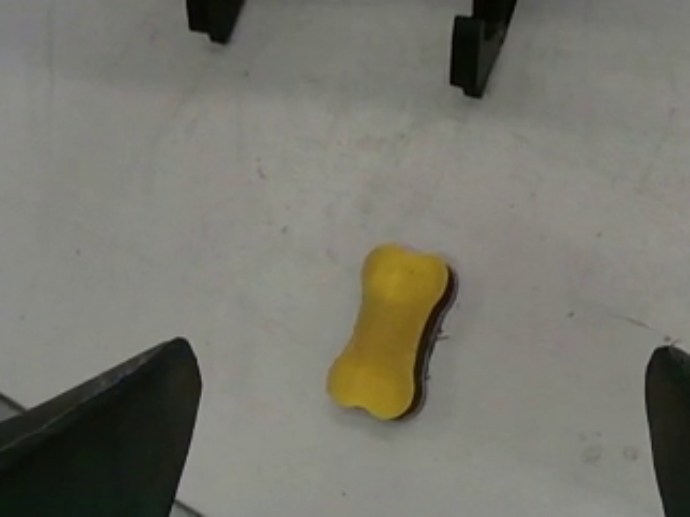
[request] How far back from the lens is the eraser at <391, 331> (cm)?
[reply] About 35.8 centimetres from the camera.
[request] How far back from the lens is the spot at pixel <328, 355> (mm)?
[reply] 387 millimetres or so.
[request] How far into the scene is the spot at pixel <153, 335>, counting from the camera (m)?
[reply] It's about 0.428 metres away.
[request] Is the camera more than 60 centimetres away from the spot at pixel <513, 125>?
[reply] No
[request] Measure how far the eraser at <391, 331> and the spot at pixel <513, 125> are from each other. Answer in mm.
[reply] 110 millimetres
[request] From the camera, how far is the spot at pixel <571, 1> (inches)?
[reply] The camera is 15.0 inches from the spot at pixel <571, 1>.
